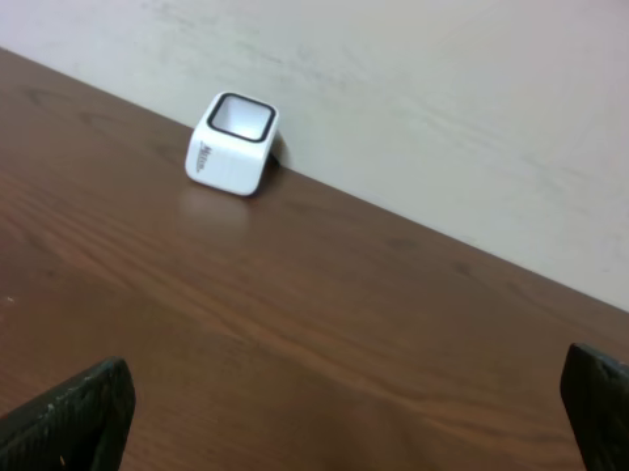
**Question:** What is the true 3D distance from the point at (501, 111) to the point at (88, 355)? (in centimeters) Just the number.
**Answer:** 50.5

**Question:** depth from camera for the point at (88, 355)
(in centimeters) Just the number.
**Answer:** 27.9

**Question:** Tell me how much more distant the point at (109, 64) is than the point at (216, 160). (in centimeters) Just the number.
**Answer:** 15.5

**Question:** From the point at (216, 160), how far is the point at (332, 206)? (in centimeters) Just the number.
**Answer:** 16.3

